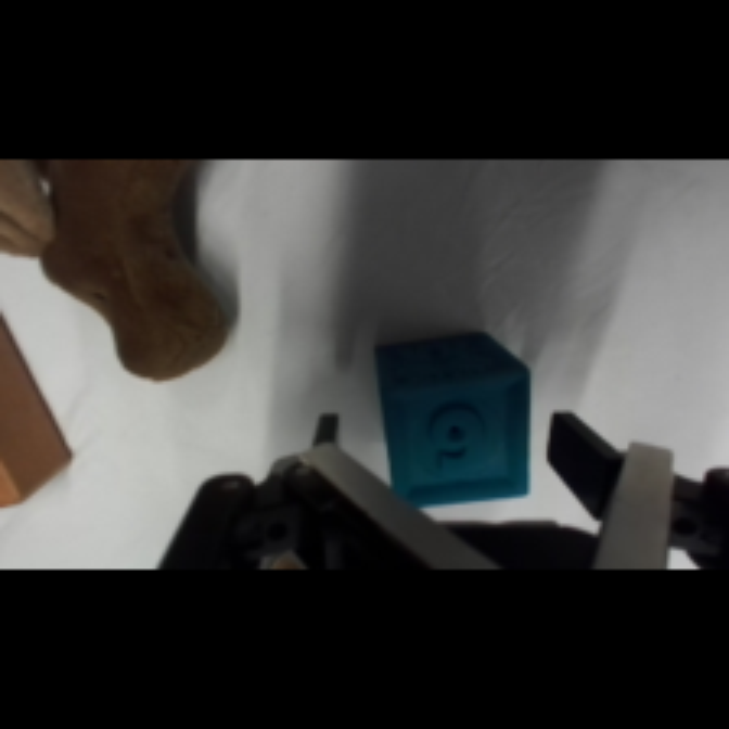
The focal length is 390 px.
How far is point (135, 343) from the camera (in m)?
0.138
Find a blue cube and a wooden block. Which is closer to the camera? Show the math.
Blue cube: at (457, 411), depth ≈ 15.1 cm
Wooden block: at (34, 450), depth ≈ 19.0 cm
Comparison: 15.1 < 19.0
Closer: blue cube
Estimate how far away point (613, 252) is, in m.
0.182
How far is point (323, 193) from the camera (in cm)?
17.2
